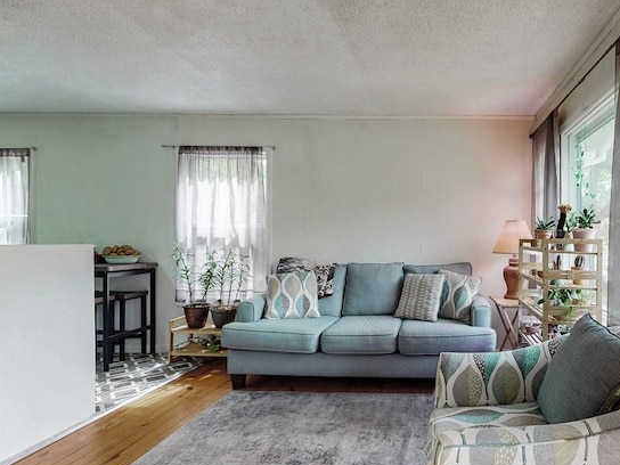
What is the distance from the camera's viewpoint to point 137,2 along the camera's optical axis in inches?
97.0

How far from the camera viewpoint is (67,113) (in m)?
4.74

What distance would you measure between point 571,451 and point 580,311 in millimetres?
1807

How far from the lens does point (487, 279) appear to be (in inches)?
170

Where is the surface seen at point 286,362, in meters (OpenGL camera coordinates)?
(-0.18, -1.01, -3.34)

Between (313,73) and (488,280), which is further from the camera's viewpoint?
(488,280)

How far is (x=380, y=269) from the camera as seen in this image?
411cm

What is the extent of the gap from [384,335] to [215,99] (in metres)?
2.63

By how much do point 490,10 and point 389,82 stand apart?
3.93ft

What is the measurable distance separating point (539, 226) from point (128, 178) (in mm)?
3999

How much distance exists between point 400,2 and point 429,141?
222cm

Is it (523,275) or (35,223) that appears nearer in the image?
(523,275)

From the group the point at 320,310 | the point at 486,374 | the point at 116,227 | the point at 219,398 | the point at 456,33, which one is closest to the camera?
the point at 486,374

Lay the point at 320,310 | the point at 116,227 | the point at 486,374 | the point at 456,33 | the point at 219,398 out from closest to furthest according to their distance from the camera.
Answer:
the point at 486,374, the point at 456,33, the point at 219,398, the point at 320,310, the point at 116,227

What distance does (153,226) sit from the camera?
4.70 m

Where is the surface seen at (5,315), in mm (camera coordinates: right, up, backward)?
(-1620, -441, -2376)

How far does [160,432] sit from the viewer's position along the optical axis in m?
2.63

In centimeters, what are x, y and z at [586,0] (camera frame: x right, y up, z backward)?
(146, 123, -227)

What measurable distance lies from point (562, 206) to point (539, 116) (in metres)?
1.73

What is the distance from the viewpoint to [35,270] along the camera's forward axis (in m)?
2.55

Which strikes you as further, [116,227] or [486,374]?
[116,227]

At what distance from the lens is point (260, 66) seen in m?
3.31

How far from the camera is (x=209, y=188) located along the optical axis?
4.60m
